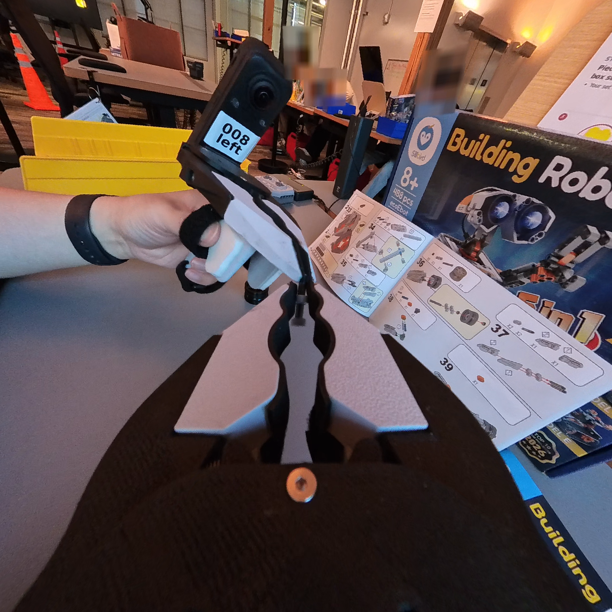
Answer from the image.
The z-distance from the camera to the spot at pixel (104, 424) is 195 mm.
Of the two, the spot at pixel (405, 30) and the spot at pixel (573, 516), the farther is the spot at pixel (405, 30).
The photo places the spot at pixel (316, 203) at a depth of 628 mm.
